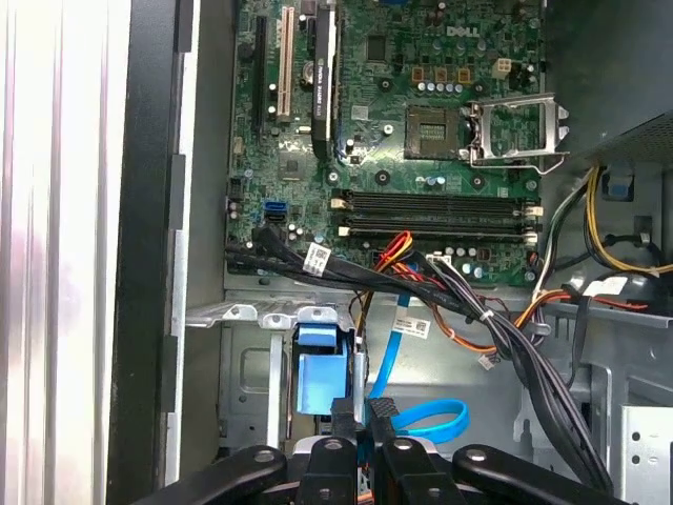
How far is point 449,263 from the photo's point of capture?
0.293 meters

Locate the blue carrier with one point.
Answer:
(314, 367)

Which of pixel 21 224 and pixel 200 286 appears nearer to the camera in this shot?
pixel 200 286

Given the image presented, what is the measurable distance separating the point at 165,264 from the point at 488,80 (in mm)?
291

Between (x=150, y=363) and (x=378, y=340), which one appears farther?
(x=378, y=340)

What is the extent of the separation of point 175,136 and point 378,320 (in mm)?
219

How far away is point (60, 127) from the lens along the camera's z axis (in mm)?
349

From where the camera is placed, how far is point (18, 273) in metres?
0.345

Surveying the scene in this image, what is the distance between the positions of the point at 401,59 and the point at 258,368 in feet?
0.889

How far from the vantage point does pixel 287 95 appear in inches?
12.58

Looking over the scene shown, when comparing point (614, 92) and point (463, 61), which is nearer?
point (614, 92)

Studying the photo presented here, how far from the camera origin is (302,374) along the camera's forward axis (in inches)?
7.25

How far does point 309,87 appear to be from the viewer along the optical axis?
33.2cm

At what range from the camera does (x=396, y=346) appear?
11.31 inches

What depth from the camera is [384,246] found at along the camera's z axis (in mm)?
324

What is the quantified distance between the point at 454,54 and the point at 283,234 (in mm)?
201

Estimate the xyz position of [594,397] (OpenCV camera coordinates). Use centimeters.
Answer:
(20.4, 10.9, 32.3)

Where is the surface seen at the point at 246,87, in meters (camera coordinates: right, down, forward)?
(-0.070, -0.136, 0.333)
